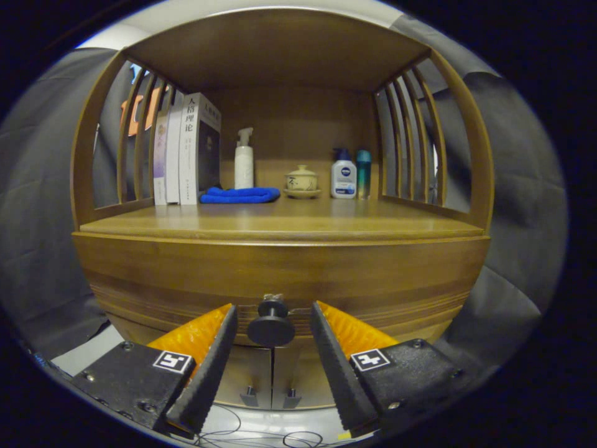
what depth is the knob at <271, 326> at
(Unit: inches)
Approximately 4.7 inches.
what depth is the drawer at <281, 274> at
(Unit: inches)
Approximately 6.4 inches.
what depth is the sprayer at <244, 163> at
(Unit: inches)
Approximately 16.9 inches.
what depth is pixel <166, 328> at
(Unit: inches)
Approximately 6.6 inches.
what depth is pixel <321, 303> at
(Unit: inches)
Approximately 5.8 inches.
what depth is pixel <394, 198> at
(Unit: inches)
Approximately 16.8 inches.
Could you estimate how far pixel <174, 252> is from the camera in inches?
6.0 inches, roughly.
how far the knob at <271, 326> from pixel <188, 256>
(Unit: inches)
Straight line: 3.9 inches.
